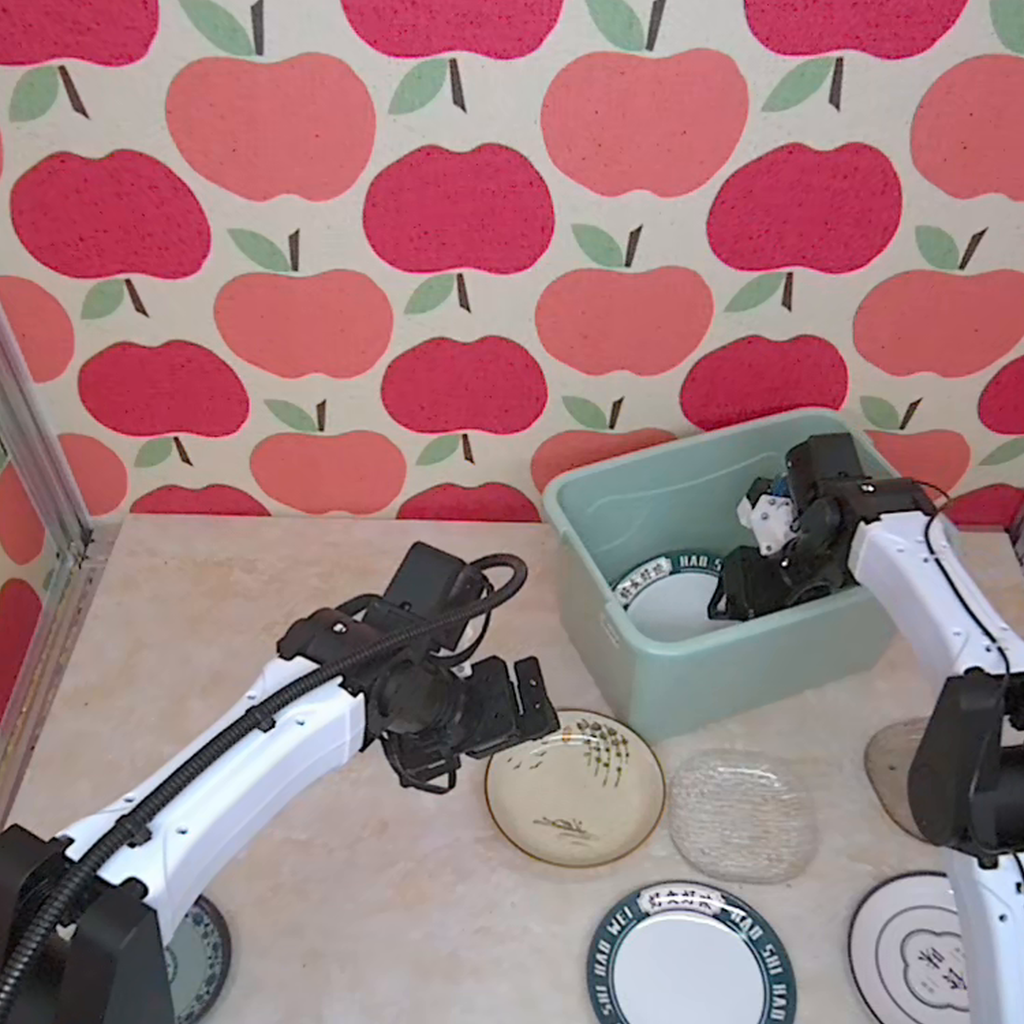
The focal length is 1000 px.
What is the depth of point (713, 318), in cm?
106.6
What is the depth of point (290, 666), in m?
0.589
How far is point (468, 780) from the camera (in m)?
1.010
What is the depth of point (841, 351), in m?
1.098
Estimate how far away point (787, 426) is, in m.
1.086
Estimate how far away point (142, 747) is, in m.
1.045
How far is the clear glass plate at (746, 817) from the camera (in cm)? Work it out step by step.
Actual size ≈ 14.4 cm
Edge pixels: (746, 746), (746, 888)
Apparent size = 888 - 746 = 142 px
Depth = focal length * actual size / apparent size = 1000 * 14.4 / 142 = 101.4 cm
